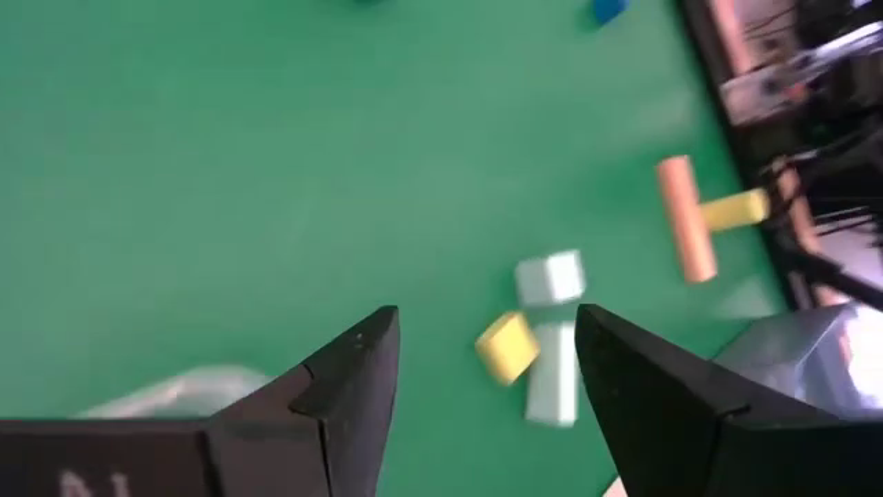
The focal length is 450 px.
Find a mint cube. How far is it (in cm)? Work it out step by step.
Location: (548, 276)
Endpoints: (518, 285), (584, 274)
Apparent size = √((584 - 518)² + (285 - 274)²) = 67 px
Actual size ≈ 4.6 cm
Depth = focal length × actual size / apparent size = 450 × 4.6 / 67 = 30.9 cm
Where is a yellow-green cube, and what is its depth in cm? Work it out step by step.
Location: (507, 344)
Endpoints: (493, 323), (525, 371)
Apparent size = √((525 - 493)² + (371 - 323)²) = 58 px
Actual size ≈ 3.6 cm
Depth = focal length × actual size / apparent size = 450 × 3.6 / 58 = 27.9 cm
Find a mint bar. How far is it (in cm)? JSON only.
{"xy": [553, 390], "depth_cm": 28.4}
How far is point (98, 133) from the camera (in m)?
0.19
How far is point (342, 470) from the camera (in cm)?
6.7
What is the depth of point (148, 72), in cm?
20.8
